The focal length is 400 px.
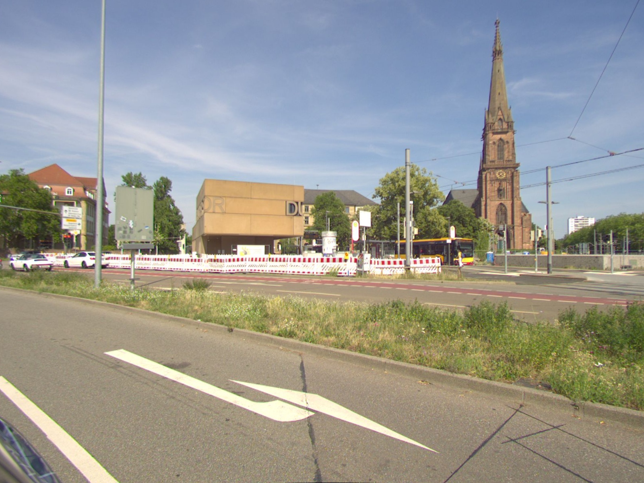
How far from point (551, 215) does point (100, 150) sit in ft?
86.8

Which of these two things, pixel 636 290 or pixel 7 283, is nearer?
pixel 636 290

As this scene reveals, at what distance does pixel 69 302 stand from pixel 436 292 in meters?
11.7

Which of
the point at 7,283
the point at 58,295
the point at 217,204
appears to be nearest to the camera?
the point at 58,295

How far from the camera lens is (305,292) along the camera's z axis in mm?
14738

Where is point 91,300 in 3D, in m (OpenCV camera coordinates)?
(-6.29, 1.56, 11.14)

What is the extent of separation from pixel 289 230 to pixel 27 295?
2515 cm

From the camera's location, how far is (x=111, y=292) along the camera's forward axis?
473 inches

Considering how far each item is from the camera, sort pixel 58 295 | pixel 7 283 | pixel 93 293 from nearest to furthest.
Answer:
pixel 93 293 → pixel 58 295 → pixel 7 283

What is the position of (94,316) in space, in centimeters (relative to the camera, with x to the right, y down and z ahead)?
(-495, 160, 889)

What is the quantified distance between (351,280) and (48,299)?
1232 cm

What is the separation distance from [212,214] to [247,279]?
1532 centimetres

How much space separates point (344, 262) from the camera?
69.1 ft

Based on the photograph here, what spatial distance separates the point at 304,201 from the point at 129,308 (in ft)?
98.1

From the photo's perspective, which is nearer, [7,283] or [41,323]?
[41,323]

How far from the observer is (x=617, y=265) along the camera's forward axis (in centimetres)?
3641

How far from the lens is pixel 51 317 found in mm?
9031

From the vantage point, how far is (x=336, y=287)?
16.8 metres

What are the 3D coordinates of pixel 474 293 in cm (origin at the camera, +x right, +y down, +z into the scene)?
(539, 179, 1410)

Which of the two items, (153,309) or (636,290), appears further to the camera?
(636,290)

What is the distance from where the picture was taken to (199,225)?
3968cm

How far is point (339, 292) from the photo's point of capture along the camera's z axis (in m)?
14.6

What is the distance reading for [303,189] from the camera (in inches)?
1515
